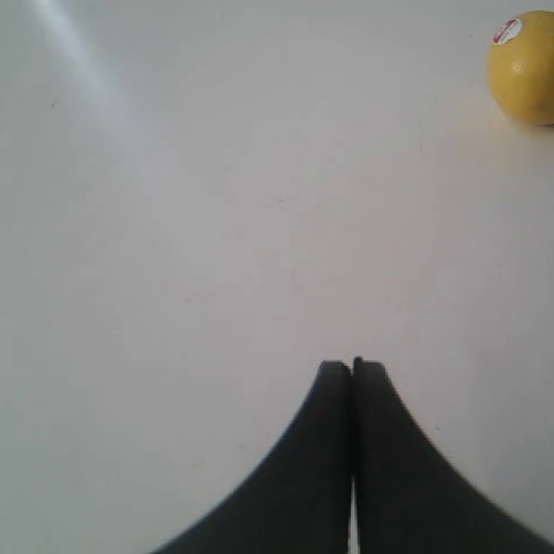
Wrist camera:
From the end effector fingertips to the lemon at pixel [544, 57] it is 9.2in.
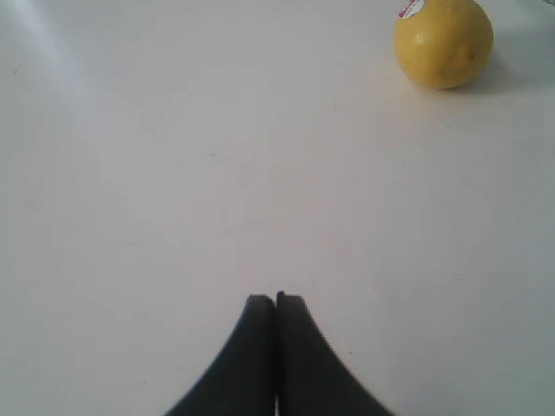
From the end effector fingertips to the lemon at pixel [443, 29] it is 9.2in.
